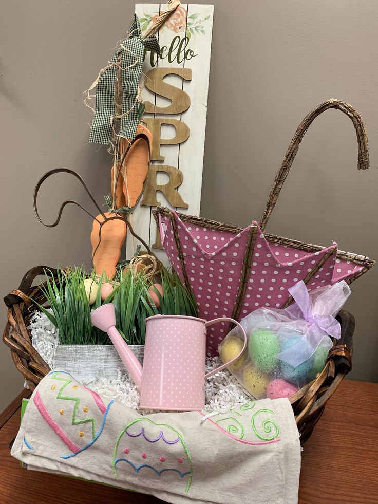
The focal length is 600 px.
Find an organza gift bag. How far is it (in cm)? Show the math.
Location: (286, 341)
Endpoints: (240, 381), (348, 287)
Size in pixels = √((348 − 240)² + (381 − 287)²) = 143 px
Physical size ≈ 19.4 cm
Depth = focal length × physical size / size in pixels = 600 × 19.4 / 143 = 81.4 cm
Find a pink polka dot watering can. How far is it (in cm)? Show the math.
Location: (166, 358)
Endpoints: (95, 311), (204, 388)
Size in pixels = √((204 − 95)² + (388 − 311)²) = 133 px
Physical size ≈ 17.7 cm
Depth = focal length × physical size / size in pixels = 600 × 17.7 / 133 = 79.8 cm
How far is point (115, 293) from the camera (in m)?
0.899
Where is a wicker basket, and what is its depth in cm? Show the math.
Location: (38, 369)
Endpoints: (7, 325), (339, 381)
Size in pixels = √((339 − 7)² + (381 − 325)²) = 337 px
Physical size ≈ 44.3 cm
Depth = focal length × physical size / size in pixels = 600 × 44.3 / 337 = 78.9 cm
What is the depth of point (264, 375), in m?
0.801
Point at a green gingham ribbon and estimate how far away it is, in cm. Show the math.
Location: (128, 86)
Endpoints: (102, 143), (138, 20)
Size in pixels = √((138 − 102)² + (143 − 20)²) = 128 px
Physical size ≈ 22.2 cm
Depth = focal length × physical size / size in pixels = 600 × 22.2 / 128 = 104.1 cm
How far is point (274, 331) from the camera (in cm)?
81.2
